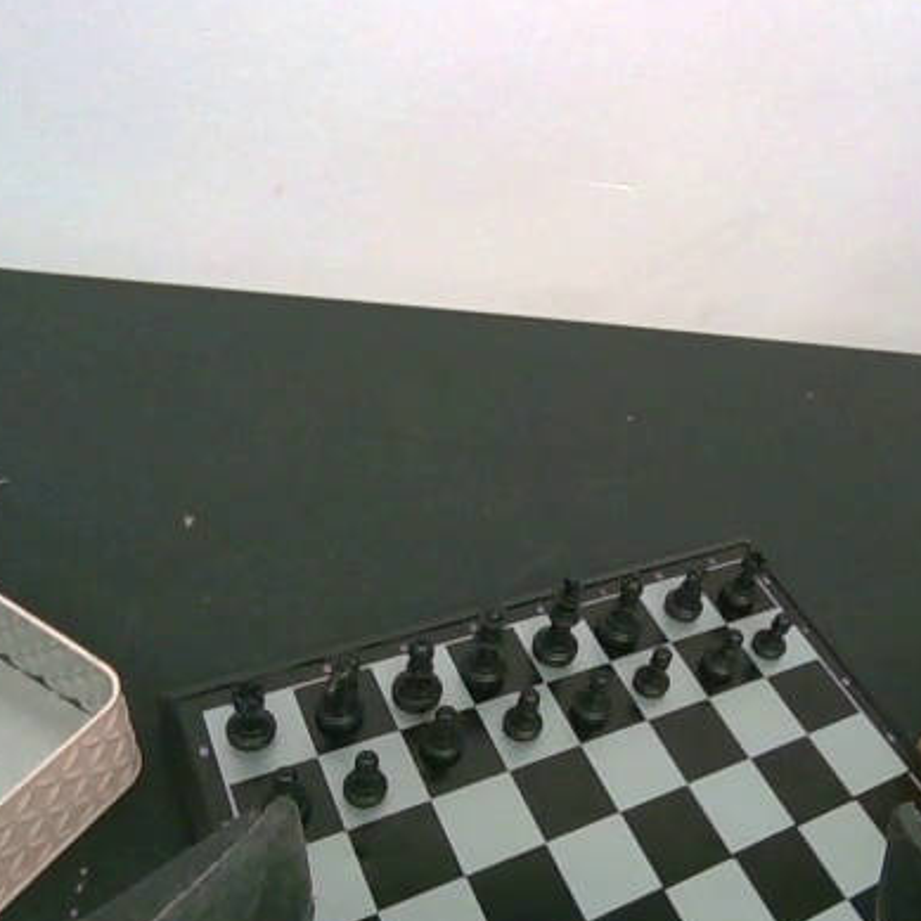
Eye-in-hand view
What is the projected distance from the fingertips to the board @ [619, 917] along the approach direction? 16.0 centimeters
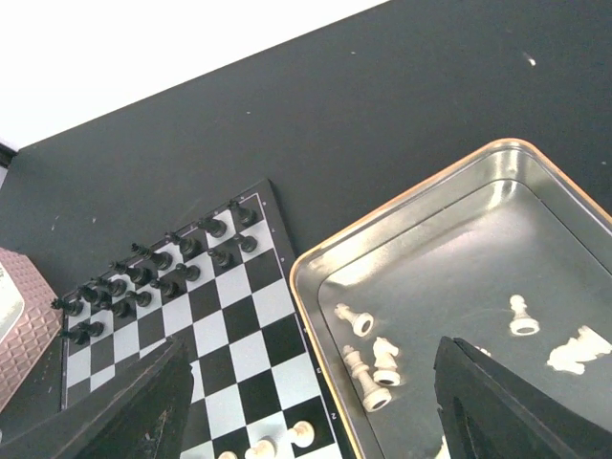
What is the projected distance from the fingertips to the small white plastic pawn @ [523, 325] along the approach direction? 11.9 centimeters
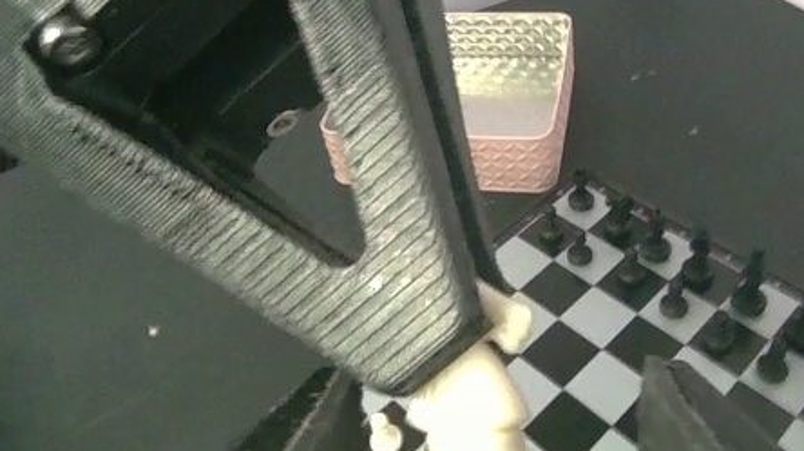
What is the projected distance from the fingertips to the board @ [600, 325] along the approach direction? 24.2 centimeters
